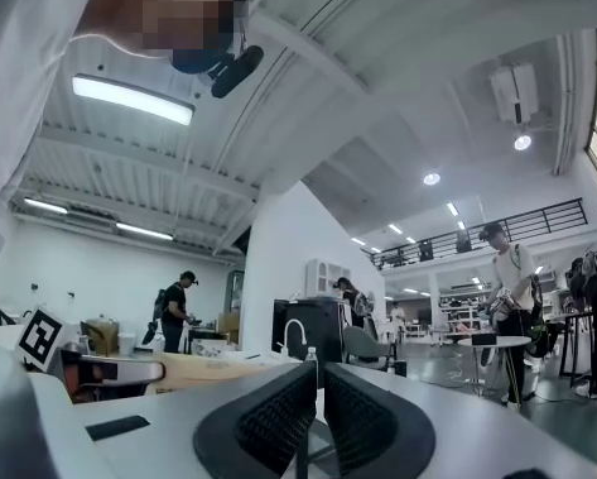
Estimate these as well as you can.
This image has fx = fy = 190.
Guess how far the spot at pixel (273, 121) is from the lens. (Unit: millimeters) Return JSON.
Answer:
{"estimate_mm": 1736}
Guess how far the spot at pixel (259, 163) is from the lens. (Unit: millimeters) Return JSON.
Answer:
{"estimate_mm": 2263}
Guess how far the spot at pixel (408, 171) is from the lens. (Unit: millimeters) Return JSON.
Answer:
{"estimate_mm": 5297}
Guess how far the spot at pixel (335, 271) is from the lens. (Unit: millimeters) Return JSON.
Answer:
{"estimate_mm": 3423}
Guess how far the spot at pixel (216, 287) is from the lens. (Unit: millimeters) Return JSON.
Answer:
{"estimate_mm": 4563}
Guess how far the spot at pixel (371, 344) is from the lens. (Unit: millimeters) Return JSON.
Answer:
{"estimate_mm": 1326}
